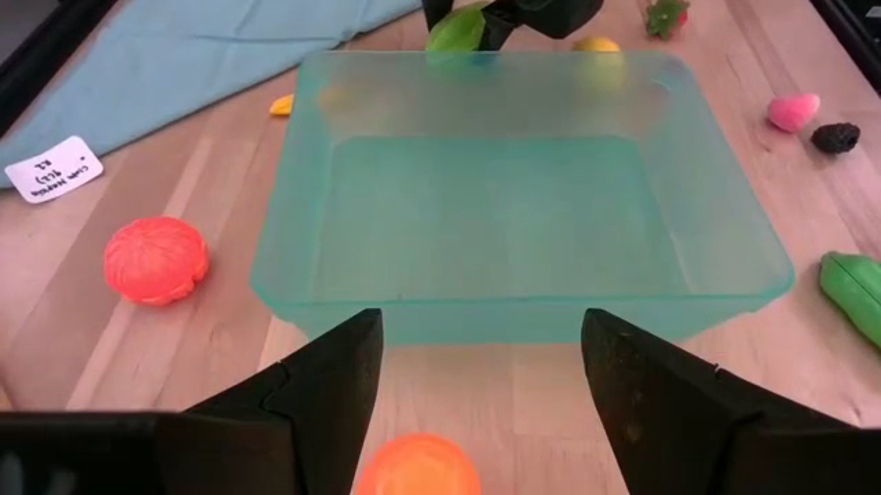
in this photo, which way does the container at (512, 191) have to slide to end up at the red ball: right or left?
Answer: Left
If the gripper moves 10 centimeters straight forward, do its fingertips overshoot the position level with the red ball?
Answer: No
